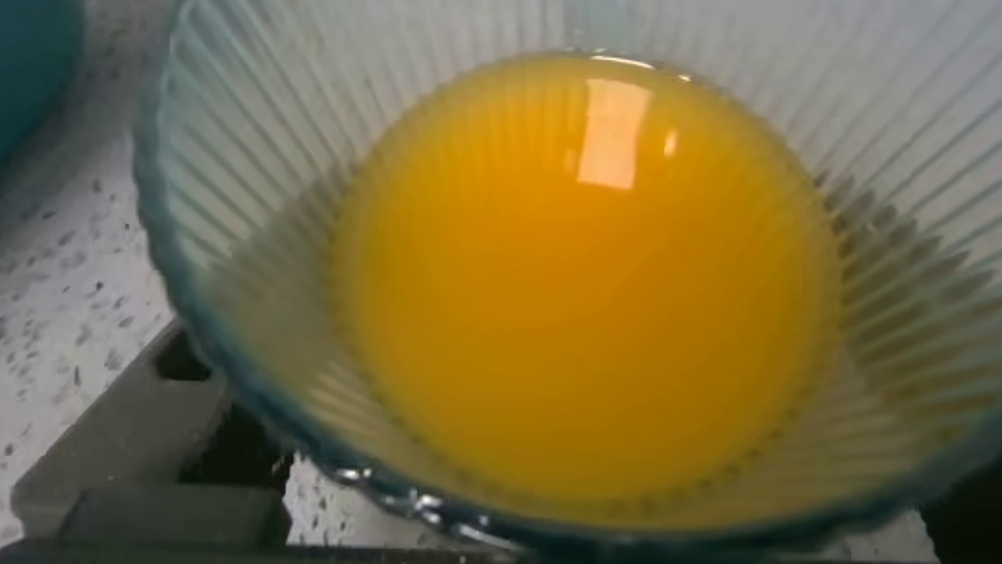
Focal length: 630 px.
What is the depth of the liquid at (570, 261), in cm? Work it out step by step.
Real size ≈ 9.1 cm
Edges: (419, 110), (759, 450)
Size in pixels = √((759 - 419)² + (450 - 110)²) = 481 px
Depth = focal length · real size / size in pixels = 630 · 9.1 / 481 = 11.9 cm
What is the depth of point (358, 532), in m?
0.13
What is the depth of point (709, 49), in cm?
13.8
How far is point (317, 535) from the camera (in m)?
0.13
